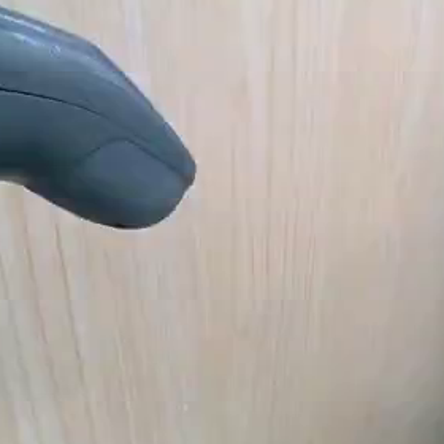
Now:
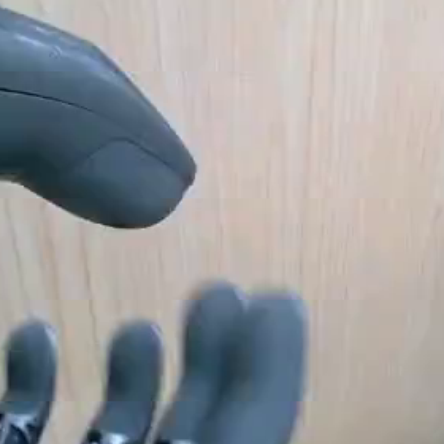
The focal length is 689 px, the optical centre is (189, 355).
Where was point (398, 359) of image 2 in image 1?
[368, 324]
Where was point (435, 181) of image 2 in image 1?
[399, 149]
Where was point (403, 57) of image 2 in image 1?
[364, 26]
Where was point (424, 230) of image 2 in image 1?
[390, 197]
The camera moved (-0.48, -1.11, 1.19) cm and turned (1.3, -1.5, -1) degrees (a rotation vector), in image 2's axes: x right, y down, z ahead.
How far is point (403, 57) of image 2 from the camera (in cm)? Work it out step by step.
In image 1: (364, 26)
Lens distortion: small
Without the rotation = (364, 26) rotated by (-1.3, 1.5, 1) degrees = (387, 46)
Disparity in x = 387 − 403 = -16 px
Pixels from centre = 387 − 189 = 198 px
Depth = (focal length × move right − pixels from centre × move ahead) ÷ disparity = (689 × (-0.48) − 198 × 1.19) ÷ (-16) = (-330.72 − 235.62) ÷ (-16) = -566.34 ÷ (-16) = 35.4 cm
